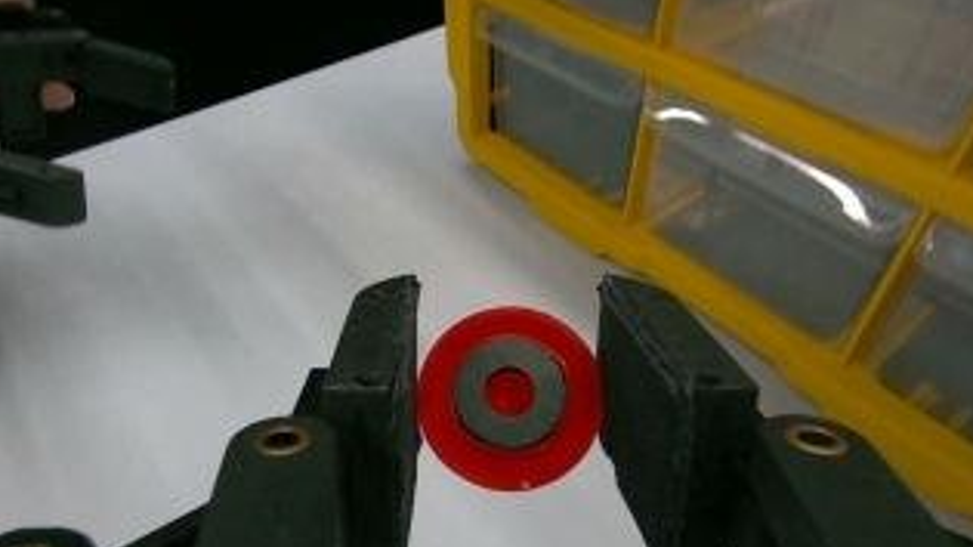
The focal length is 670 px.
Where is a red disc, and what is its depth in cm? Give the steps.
Pixel: (511, 468)
Edges: (508, 307), (508, 489)
Size in the image = 489 - 307 = 182 px
Real size ≈ 2.3 cm
Depth = focal length * real size / size in the image = 670 * 2.3 / 182 = 8.5 cm
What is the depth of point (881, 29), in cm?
21.4
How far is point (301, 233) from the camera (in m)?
0.394
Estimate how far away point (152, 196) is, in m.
0.427
